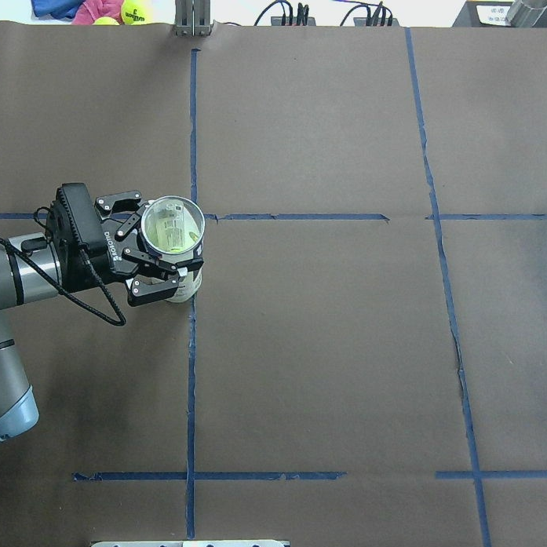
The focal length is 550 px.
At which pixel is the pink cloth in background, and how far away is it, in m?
(91, 10), 1.157 m
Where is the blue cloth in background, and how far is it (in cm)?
(41, 9), 118.0 cm
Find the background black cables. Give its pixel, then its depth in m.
(381, 16), 1.125 m
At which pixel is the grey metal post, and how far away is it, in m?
(192, 17), 0.991 m
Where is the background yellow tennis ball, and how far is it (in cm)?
(132, 12), 112.1 cm
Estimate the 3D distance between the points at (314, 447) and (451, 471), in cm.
19.1
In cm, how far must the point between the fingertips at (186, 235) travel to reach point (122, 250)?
9.3
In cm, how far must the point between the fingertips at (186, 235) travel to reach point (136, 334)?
20.4
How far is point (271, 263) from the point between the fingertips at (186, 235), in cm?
21.3
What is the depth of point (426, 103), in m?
0.977
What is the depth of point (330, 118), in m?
0.973
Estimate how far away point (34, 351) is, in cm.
82.0
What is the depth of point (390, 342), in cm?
82.3
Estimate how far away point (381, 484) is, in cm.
75.6
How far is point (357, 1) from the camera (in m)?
1.184
